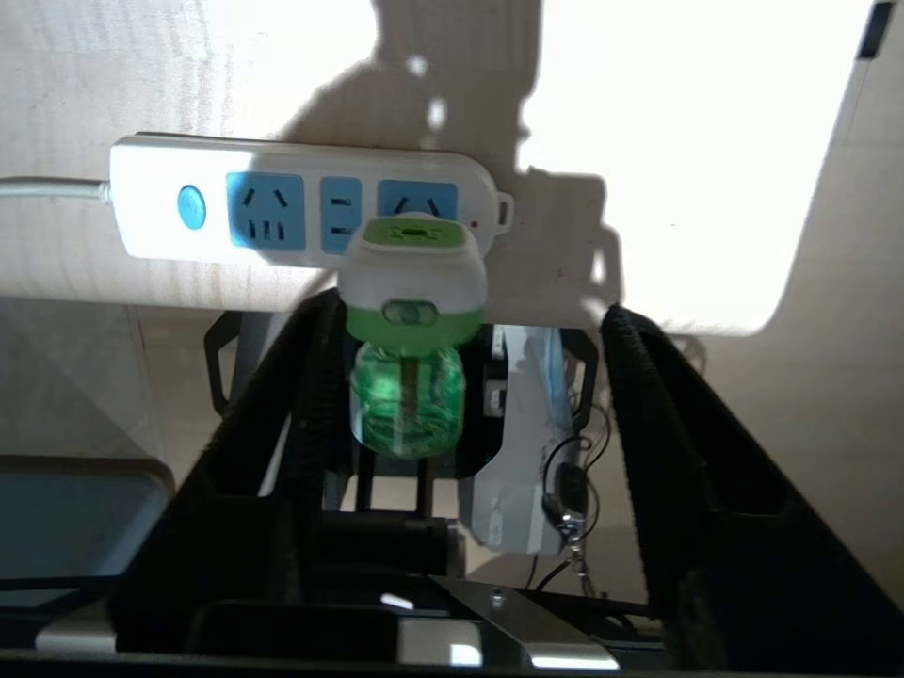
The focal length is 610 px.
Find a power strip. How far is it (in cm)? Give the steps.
Position in the image: (226, 201)
Edges: (111, 193), (511, 218)
Span in pixels = sqrt((511 - 111)^2 + (218 - 193)^2) = 401 px
Physical span: about 20.8 cm
Depth = focal length * physical span / span in pixels = 610 * 20.8 / 401 = 31.6 cm
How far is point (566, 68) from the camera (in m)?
0.292
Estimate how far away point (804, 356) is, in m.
1.172
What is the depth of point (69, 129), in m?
0.323
